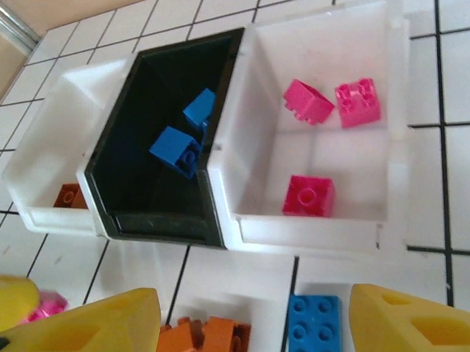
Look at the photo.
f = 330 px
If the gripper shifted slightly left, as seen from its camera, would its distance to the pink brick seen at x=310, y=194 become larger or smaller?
Larger.
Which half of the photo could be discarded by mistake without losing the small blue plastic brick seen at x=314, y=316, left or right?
Left.
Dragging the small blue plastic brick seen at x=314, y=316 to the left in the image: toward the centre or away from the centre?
Toward the centre.
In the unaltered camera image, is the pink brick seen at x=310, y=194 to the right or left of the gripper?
Right.
